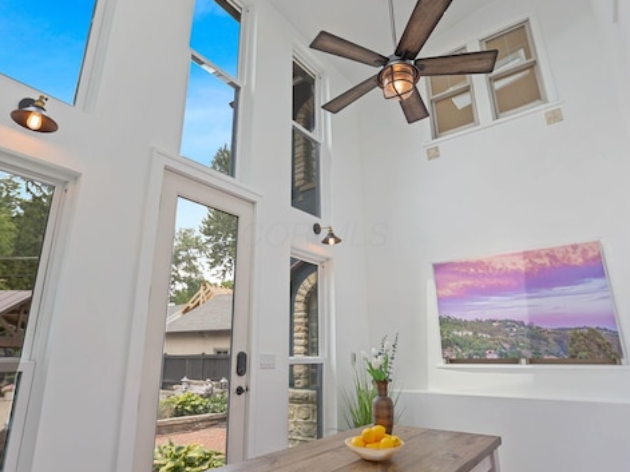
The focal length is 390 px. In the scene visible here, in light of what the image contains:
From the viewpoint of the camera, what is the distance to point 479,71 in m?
2.69

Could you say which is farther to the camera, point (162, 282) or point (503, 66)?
point (503, 66)

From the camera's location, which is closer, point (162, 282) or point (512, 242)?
point (162, 282)

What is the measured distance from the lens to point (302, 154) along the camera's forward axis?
456 cm

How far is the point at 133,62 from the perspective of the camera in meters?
2.74

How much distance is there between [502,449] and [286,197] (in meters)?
3.02

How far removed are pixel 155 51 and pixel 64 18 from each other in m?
0.59

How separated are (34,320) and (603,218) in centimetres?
450

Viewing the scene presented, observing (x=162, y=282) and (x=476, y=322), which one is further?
(x=476, y=322)

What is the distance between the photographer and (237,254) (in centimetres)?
336

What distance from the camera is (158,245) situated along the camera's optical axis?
9.01 ft

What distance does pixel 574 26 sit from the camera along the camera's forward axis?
4.28m

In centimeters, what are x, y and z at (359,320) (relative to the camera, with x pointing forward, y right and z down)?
(471, 52, 100)

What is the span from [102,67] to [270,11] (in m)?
2.41

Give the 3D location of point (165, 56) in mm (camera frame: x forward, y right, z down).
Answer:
(2980, -1154, -1377)

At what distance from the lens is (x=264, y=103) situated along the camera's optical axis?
394cm

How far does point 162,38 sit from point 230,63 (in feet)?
2.93

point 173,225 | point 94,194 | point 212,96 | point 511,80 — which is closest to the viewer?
point 94,194

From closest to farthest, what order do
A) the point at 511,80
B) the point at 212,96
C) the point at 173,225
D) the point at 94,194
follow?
the point at 94,194, the point at 173,225, the point at 212,96, the point at 511,80

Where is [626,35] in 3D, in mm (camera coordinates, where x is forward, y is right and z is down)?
(3001, 2311, -1493)

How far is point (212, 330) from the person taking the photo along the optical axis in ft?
9.90

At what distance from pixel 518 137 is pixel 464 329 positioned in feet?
7.05

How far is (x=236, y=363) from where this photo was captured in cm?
313
